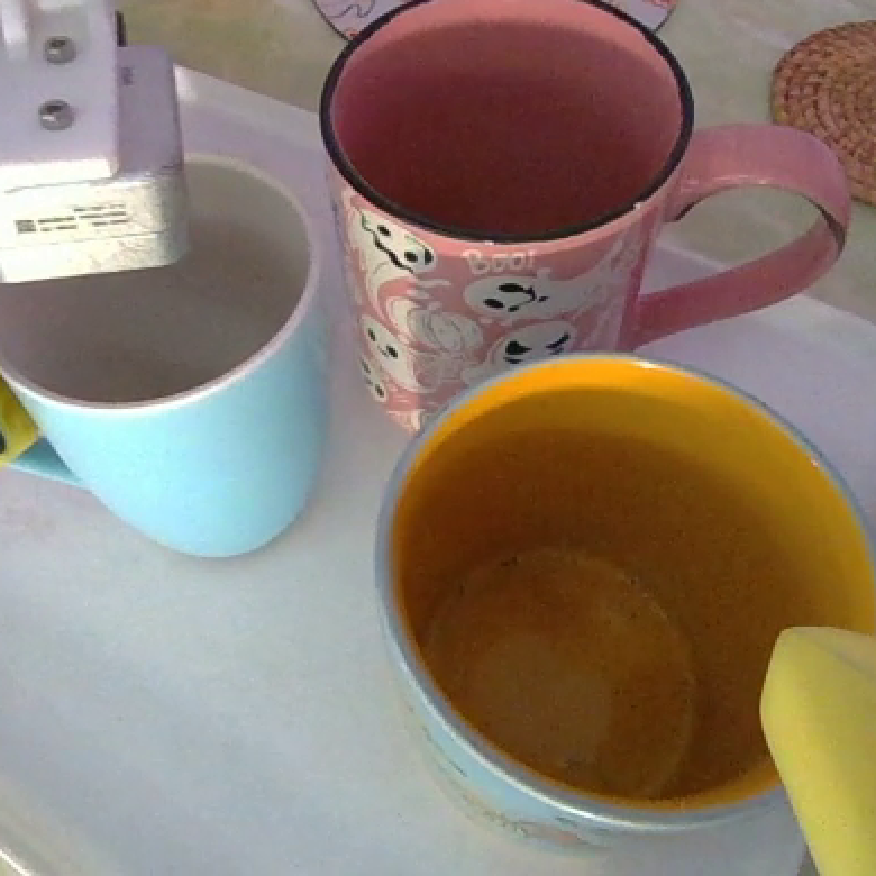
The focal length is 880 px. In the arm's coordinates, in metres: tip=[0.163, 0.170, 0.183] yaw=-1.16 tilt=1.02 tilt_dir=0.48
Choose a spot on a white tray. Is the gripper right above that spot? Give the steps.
White tray: at (151, 697)
Spot straight below the gripper: (408, 820)
Offset right in the image: about -0.074 m
Offset up in the image: about 0.033 m
Image right, in the arm's axes = (cos(yaw), sin(yaw)) = (cos(-1.16), sin(-1.16)) = (0.399, -0.917)
Image up, in the arm's axes = (-sin(yaw), cos(yaw)) = (0.917, 0.399)
Move = offset right * image right + offset up * image up = -0.074 * (0.399, -0.917) + 0.033 * (0.917, 0.399) = (0.001, 0.081) m
Goal = tip + move = (0.163, 0.170) + (0.001, 0.081) = (0.164, 0.251) m
Length of the move = sqrt(0.001^2 + 0.081^2) = 0.081 m
Lined up (within 0.02 m)? 0.081 >= 0.02, so no
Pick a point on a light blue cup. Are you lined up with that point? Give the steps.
Light blue cup: at (185, 405)
Spot straight below the gripper: (408, 820)
Offset right in the image: about -0.037 m
Offset up in the image: about 0.070 m
Image right, in the arm's axes = (cos(yaw), sin(yaw)) = (cos(-1.16), sin(-1.16)) = (0.399, -0.917)
Image up, in the arm's axes = (-sin(yaw), cos(yaw)) = (0.917, 0.399)
Move = offset right * image right + offset up * image up = -0.037 * (0.399, -0.917) + 0.070 * (0.917, 0.399) = (0.049, 0.062) m
Goal = tip + move = (0.163, 0.170) + (0.049, 0.062) = (0.212, 0.232) m
Length of the move = sqrt(0.049^2 + 0.062^2) = 0.079 m
Lined up (within 0.02 m)? 0.079 >= 0.02, so no
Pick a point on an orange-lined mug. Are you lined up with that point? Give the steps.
Orange-lined mug: at (623, 607)
Spot straight below the gripper: (408, 820)
Offset right in the image: about 0.064 m
Offset up in the image: about 0.051 m
Image right, in the arm's axes = (cos(yaw), sin(yaw)) = (cos(-1.16), sin(-1.16)) = (0.399, -0.917)
Image up, in the arm's axes = (-sin(yaw), cos(yaw)) = (0.917, 0.399)
Move = offset right * image right + offset up * image up = 0.064 * (0.399, -0.917) + 0.051 * (0.917, 0.399) = (0.072, -0.038) m
Goal = tip + move = (0.163, 0.170) + (0.072, -0.038) = (0.235, 0.132) m
Length of the move = sqrt(0.072^2 + (-0.038)^2) = 0.081 m
Lined up (within 0.02 m)? 0.081 >= 0.02, so no
